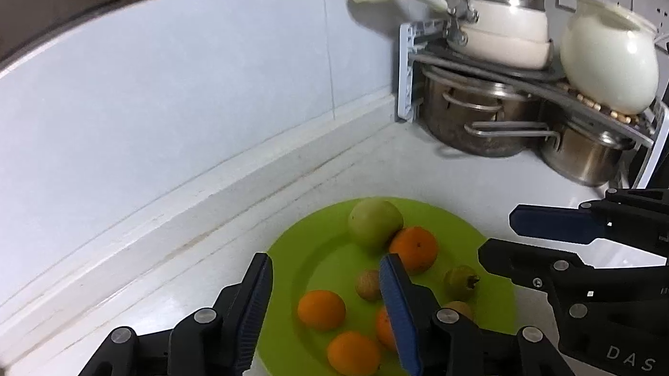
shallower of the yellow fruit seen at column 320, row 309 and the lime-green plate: The yellow fruit.
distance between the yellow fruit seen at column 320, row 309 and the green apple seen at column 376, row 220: 9 centimeters.
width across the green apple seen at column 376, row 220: 4 centimeters.
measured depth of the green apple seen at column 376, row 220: 25 centimeters.
